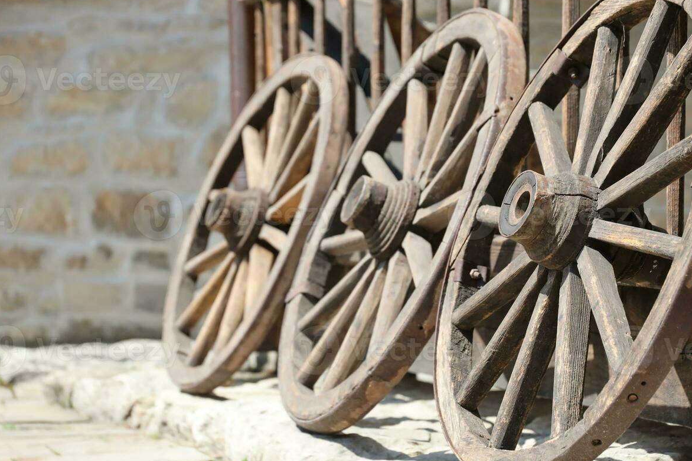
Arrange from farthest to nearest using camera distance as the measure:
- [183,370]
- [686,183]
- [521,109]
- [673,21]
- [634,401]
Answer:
1. [686,183]
2. [183,370]
3. [521,109]
4. [673,21]
5. [634,401]

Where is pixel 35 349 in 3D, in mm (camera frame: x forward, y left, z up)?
(5380, 1737, -667)

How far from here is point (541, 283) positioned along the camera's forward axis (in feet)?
7.54

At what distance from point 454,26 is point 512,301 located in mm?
1026

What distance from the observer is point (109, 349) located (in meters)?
5.31

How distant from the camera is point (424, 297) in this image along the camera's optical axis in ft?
8.87

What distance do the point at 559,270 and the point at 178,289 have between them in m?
2.49

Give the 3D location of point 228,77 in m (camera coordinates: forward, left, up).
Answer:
(5.63, 0.69, 0.90)

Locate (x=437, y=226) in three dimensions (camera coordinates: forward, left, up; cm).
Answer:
(302, -29, 1)

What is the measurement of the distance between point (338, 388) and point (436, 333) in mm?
419

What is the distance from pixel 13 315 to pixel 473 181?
3605 mm

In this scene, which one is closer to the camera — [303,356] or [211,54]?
[303,356]

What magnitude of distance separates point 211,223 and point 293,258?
59 cm

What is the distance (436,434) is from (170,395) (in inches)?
49.1

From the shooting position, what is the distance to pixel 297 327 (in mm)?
3296

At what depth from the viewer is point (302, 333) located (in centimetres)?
331

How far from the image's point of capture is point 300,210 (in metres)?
3.64

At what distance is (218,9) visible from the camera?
560cm

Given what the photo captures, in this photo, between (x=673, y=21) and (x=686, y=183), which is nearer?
(x=673, y=21)

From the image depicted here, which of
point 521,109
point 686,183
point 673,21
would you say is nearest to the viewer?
point 673,21

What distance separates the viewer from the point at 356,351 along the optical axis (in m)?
2.99

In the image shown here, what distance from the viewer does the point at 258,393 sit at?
3.89 meters

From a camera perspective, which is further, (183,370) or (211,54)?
(211,54)
